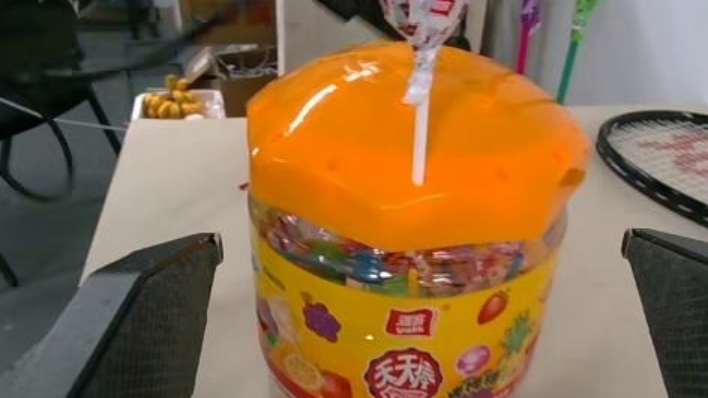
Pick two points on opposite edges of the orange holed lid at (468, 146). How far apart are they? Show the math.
Real size ≈ 13.6 cm
Edges: (249, 146), (588, 146)
Size in the image = 588 - 249 = 339 px
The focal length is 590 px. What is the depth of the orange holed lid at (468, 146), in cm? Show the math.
Depth = focal length · real size / size in the image = 590 · 13.6 / 339 = 23.7 cm
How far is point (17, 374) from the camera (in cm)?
6.1
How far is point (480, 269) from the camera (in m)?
0.219
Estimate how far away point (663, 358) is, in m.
0.091
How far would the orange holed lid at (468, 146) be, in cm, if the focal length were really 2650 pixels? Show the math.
Depth = focal length · real size / size in the image = 2650 · 13.6 / 339 = 106.3 cm
